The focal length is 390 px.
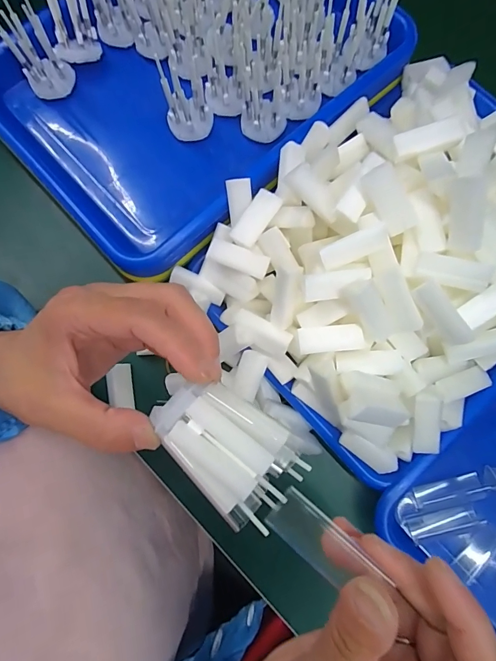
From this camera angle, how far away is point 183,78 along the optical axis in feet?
1.17

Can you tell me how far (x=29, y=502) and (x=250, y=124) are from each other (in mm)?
314

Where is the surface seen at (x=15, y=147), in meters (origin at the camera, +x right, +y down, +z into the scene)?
(-0.206, -0.164, 0.357)

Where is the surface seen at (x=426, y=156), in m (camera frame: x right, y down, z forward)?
(0.126, -0.123, 0.264)

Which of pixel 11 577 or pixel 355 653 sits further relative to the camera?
pixel 11 577

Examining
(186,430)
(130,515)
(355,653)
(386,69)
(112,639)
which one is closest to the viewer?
(355,653)

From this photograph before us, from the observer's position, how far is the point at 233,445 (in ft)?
0.58

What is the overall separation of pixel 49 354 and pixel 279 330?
150 mm

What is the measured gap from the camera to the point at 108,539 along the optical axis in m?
0.24

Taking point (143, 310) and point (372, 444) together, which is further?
point (372, 444)

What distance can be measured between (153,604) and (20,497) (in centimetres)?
10.6

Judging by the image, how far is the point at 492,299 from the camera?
0.25m

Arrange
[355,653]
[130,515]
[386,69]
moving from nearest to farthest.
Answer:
1. [355,653]
2. [130,515]
3. [386,69]

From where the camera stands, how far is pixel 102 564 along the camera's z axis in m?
0.22

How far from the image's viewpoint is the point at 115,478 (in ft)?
0.89

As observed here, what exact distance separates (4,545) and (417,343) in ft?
0.89

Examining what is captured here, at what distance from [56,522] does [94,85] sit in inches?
14.55

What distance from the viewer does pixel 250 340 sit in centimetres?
28.0

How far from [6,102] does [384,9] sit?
0.34 meters

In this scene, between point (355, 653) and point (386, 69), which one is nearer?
point (355, 653)

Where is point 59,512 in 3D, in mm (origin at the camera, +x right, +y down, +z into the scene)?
(-102, 99, 219)

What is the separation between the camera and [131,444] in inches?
7.17

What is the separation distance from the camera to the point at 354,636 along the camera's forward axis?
0.14 m
